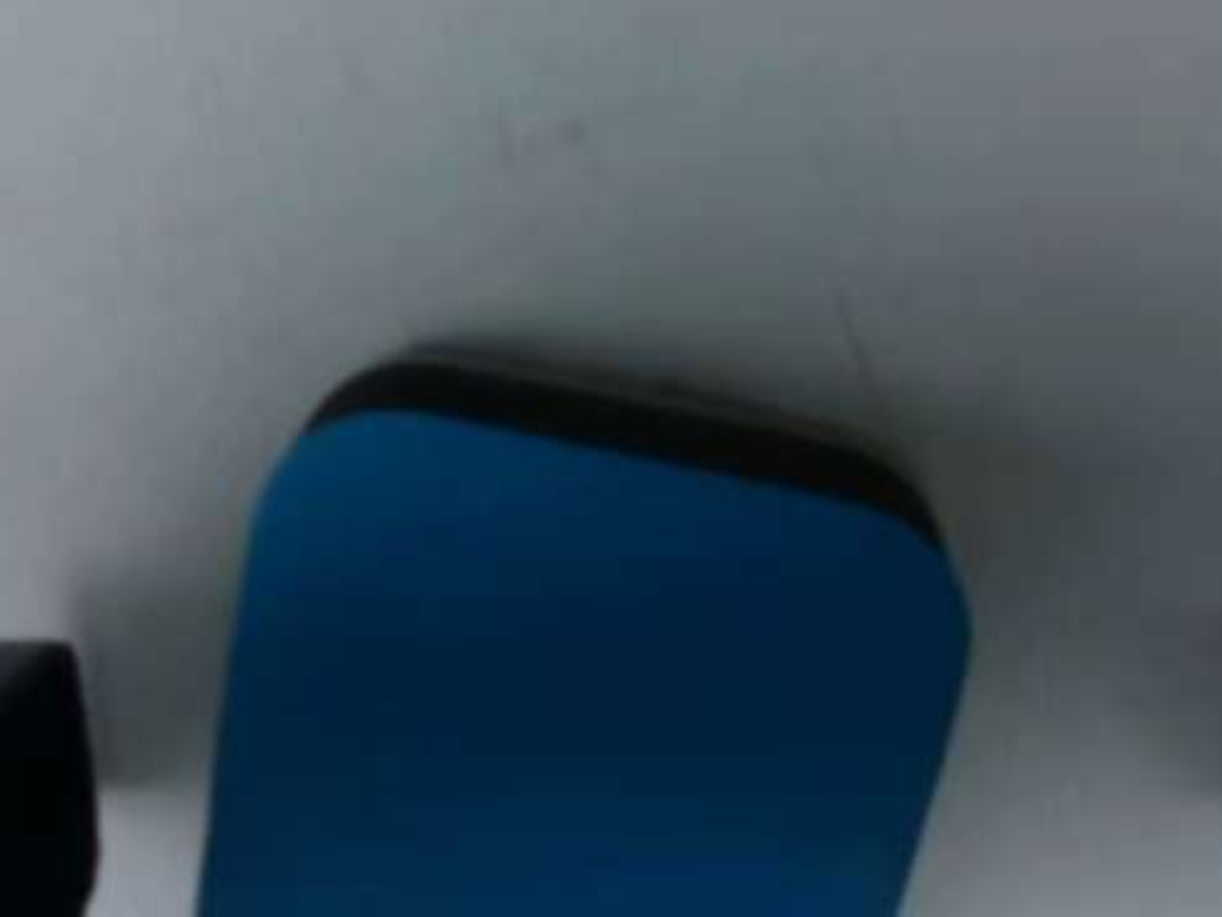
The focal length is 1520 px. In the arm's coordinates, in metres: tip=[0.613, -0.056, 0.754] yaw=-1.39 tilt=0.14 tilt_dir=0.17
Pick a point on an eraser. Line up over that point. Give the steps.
Eraser: pixel (597, 667)
Where the gripper would land: (655, 701)
Gap right in the picture ≈ -0.005 m
Gap up in the picture ≈ 0.006 m
Picture right, in the arm's axes = (cos(yaw), sin(yaw)) = (cos(-1.39), sin(-1.39)) = (0.180, -0.984)
Picture up, in the arm's axes = (-sin(yaw), cos(yaw)) = (0.984, 0.180)
Move = gap right × picture right + gap up × picture up = -0.005 × (0.180, -0.984) + 0.006 × (0.984, 0.180) = (0.005, 0.006) m
Target = tip + move = (0.613, -0.056) + (0.005, 0.006) = (0.618, -0.050) m
Length of the move = √(0.005² + 0.006²) = 0.008 m
Lined up before the move (within 0.02 m)? 0.008 < 0.02, so yes
